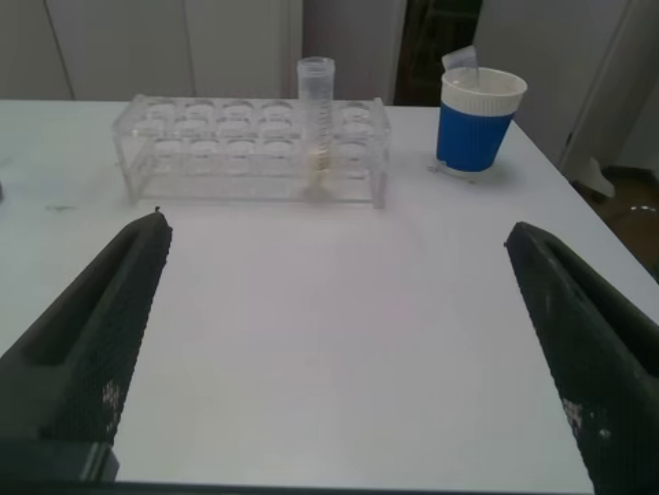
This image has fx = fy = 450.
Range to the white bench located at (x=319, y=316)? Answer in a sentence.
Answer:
In camera coordinates, the white bench located at (x=319, y=316) has a depth of 31.0 cm.
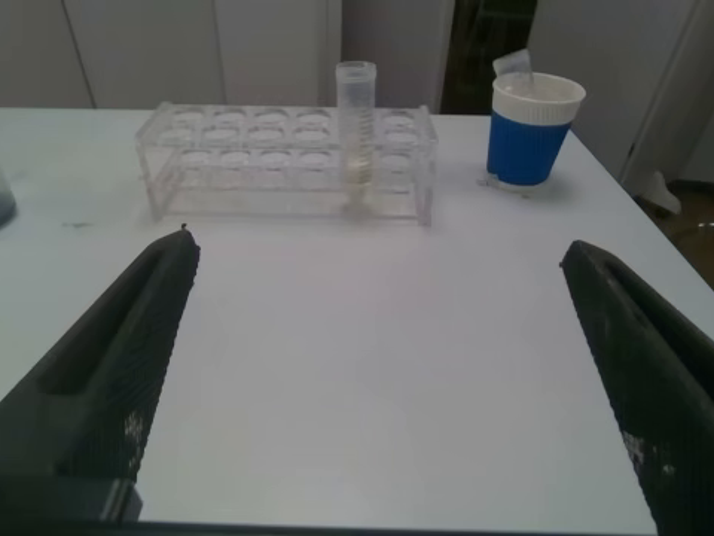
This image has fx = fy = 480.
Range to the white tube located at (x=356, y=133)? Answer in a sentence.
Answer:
In camera coordinates, the white tube located at (x=356, y=133) has a depth of 38.0 cm.
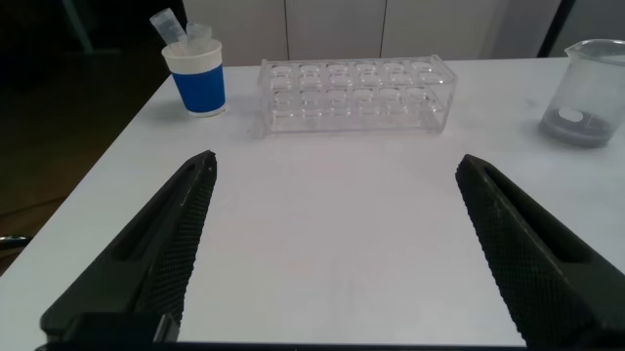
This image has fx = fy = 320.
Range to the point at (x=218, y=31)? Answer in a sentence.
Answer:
In camera coordinates, the point at (x=218, y=31) has a depth of 112.7 cm.
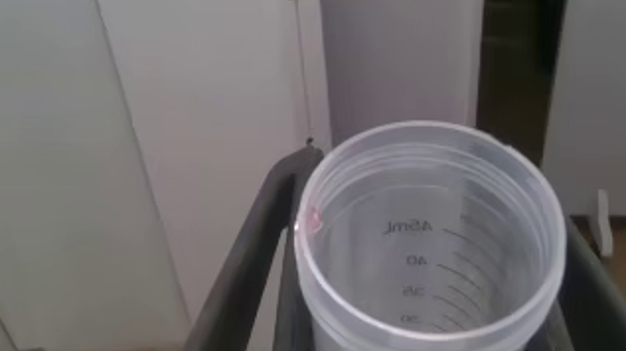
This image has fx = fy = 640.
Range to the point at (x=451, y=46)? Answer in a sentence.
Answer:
In camera coordinates, the point at (x=451, y=46) has a depth of 99.6 cm.
